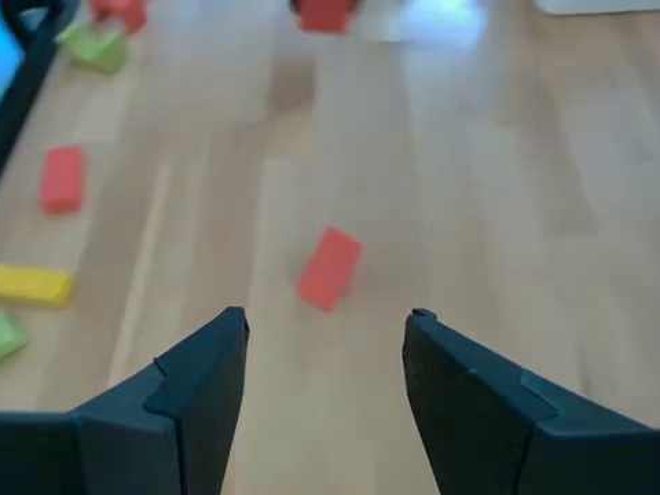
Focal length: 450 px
Prompt: If this photo were flipped vertically, top to bottom, would the red block seen at (326, 277) be on the right or left side of the yellow block seen at (39, 286)?
Response: Right.

Prompt: Which of the two gets the smaller horizontal pixel coordinate, the yellow block seen at (39, 286) or the red block seen at (326, 277)?
Response: The yellow block.

